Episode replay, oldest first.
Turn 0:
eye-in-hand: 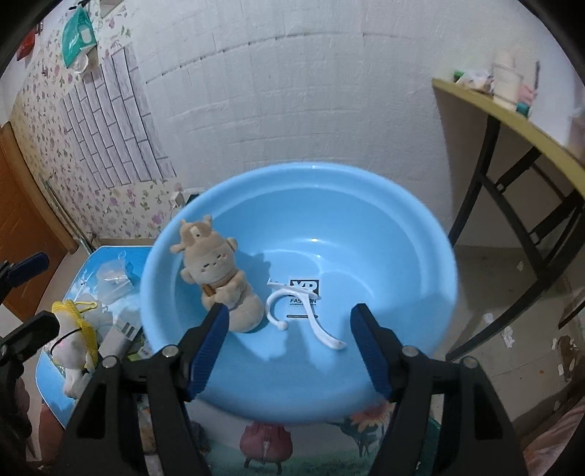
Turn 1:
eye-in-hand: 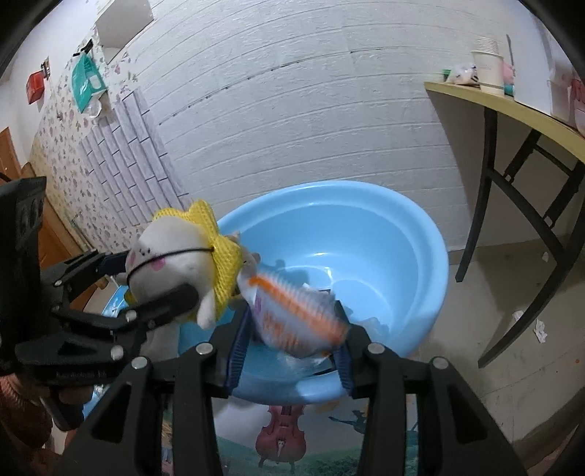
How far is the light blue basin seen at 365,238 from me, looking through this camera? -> 9.8 inches
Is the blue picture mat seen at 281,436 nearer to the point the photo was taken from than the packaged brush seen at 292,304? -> no
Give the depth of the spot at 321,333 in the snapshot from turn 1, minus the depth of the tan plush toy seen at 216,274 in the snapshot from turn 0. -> -3.8 inches
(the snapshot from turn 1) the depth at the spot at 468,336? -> 21.9 inches
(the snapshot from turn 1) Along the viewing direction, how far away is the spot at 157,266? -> 4.9 inches
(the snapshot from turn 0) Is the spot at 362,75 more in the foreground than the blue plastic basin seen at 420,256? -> no
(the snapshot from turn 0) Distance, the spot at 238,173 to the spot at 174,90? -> 14.6 inches
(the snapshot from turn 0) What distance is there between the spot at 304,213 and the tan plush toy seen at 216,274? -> 5.2 inches
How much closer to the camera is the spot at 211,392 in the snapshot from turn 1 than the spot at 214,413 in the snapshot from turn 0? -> 3.6 inches
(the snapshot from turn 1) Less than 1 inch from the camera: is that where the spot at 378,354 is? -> no
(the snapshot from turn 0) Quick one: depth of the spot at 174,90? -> 19.6 inches
